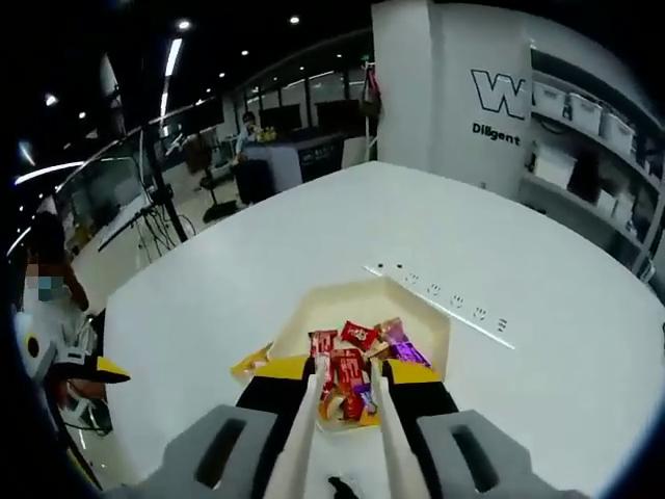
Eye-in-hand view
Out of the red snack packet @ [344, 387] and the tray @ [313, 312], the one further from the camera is the tray.
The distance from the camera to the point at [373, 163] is 37 in.
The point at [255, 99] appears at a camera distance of 152 in.
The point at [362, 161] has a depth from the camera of 96 in.
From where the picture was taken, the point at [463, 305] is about 12 in away.
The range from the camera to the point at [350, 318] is 12 in.
